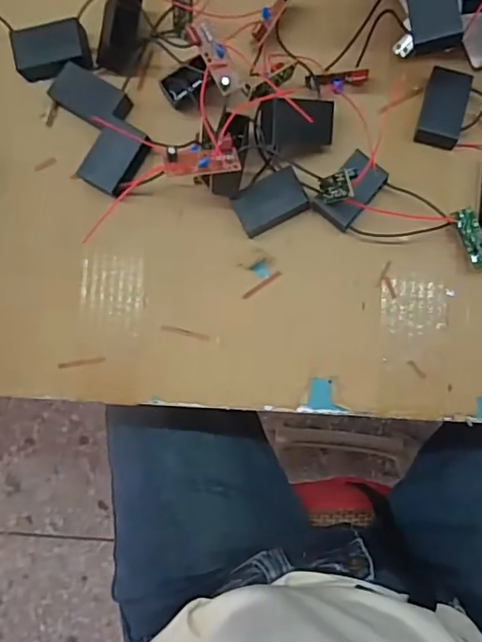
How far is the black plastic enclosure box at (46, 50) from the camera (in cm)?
37.6
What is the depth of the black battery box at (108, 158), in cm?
37.1
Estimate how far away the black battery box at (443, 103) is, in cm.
37.2
